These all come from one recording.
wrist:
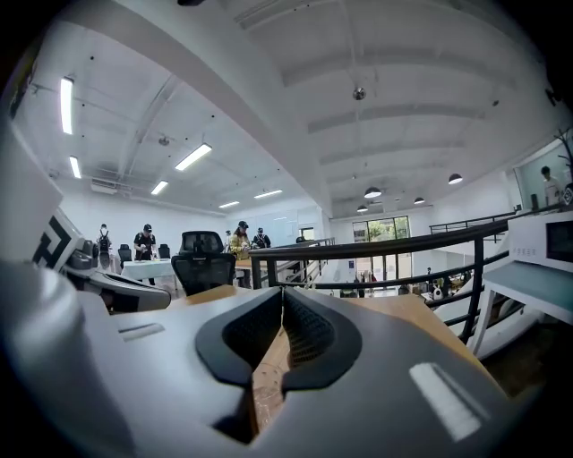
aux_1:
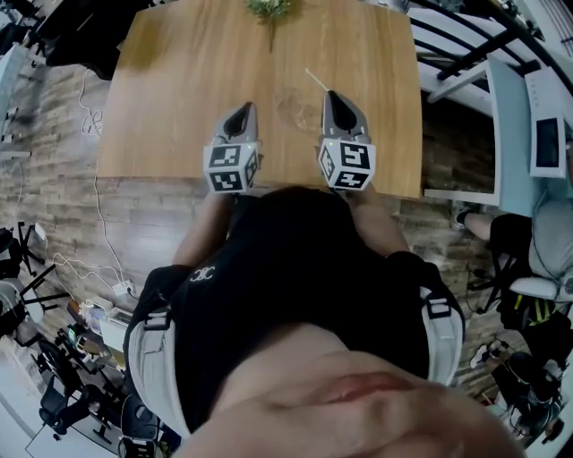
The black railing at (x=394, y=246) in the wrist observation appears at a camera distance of 2.0 ft.
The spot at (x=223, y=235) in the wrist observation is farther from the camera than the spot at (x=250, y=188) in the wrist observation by 3.8 ft.
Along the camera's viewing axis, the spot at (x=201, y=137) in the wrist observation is 9.0 ft out.
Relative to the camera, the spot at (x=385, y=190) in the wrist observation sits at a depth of 18.4 ft.
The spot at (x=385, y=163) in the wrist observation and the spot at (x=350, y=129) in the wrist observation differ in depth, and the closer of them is the spot at (x=350, y=129) in the wrist observation.
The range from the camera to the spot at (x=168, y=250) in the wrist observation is 14.9 ft.
